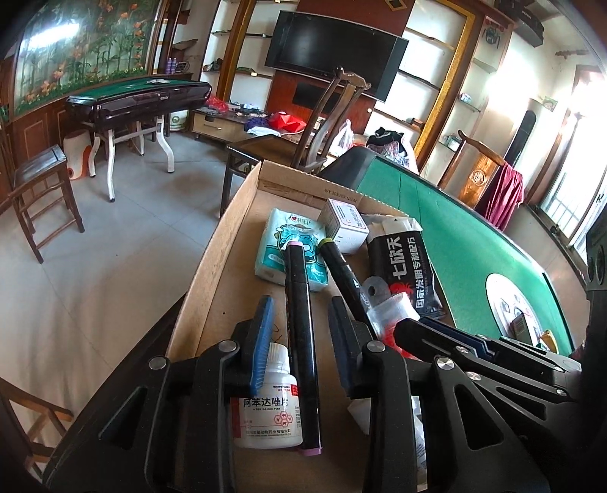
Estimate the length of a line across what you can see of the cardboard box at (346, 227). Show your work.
True size ≈ 5.4 cm
Edge pixels: (325, 204), (361, 244)
Size in pixels = sqrt((361 - 325)^2 + (244 - 204)^2) = 54 px
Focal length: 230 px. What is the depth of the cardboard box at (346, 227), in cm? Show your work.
Depth = focal length * true size / size in pixels = 230 * 5.4 / 54 = 23.0 cm
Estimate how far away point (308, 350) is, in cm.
12.1
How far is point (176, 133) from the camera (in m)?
2.244
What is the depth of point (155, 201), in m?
1.334
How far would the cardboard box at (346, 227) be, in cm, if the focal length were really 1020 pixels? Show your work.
Depth = focal length * true size / size in pixels = 1020 * 5.4 / 54 = 102.0 cm
